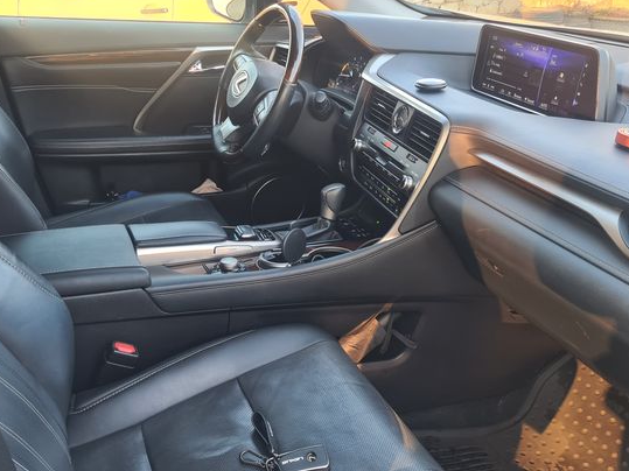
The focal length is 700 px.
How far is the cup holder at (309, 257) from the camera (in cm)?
130.0
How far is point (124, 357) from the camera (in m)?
1.093
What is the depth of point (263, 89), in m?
1.517
